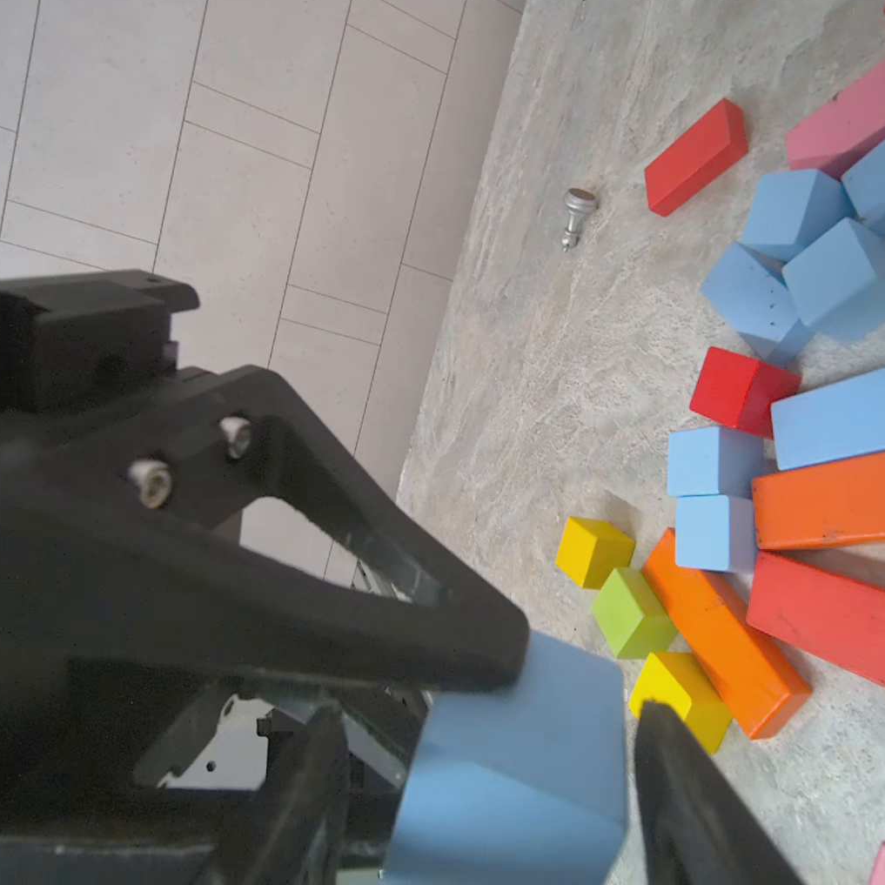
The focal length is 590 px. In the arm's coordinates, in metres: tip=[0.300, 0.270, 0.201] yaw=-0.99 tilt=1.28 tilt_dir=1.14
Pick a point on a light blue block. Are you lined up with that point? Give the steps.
Light blue block: pixel (520, 781)
Spot straight below the gripper: (494, 729)
Gap right in the image ≈ 0.013 m
Gap up in the image ≈ -0.006 m
Image right, in the arm's axes = (cos(yaw), sin(yaw)) = (cos(-0.99), sin(-0.99)) = (0.549, -0.836)
Image up, in the arm's axes = (-sin(yaw), cos(yaw)) = (0.836, 0.549)
Move = gap right × image right + gap up × image up = 0.013 × (0.549, -0.836) + (-0.006) × (0.836, 0.549) = (0.002, -0.014) m
Target = tip + move = (0.300, 0.270) + (0.002, -0.014) = (0.302, 0.256) m
Length of the move = √(0.002² + (-0.014)²) = 0.014 m
Lined up (within 0.02 m)? 0.014 < 0.02, so yes
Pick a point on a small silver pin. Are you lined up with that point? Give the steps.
Small silver pin: pixel (575, 211)
Spot straight below the gripper: (494, 729)
Gap right in the image ≈ -0.166 m (measured parallel to the ground, though from here the point appears right of the landing spot)
Gap up in the image ≈ 0.322 m
Image right, in the arm's axes = (cos(yaw), sin(yaw)) = (cos(-0.99), sin(-0.99)) = (0.549, -0.836)
Image up, in the arm's axes = (-sin(yaw), cos(yaw)) = (0.836, 0.549)
Move = gap right × image right + gap up × image up = -0.166 × (0.549, -0.836) + 0.322 × (0.836, 0.549) = (0.178, 0.316) m
Target = tip + move = (0.300, 0.270) + (0.178, 0.316) = (0.478, 0.586) m
Length of the move = √(0.178² + 0.316²) = 0.363 m
Lined up (within 0.02 m)? 0.363 ≥ 0.02, so no
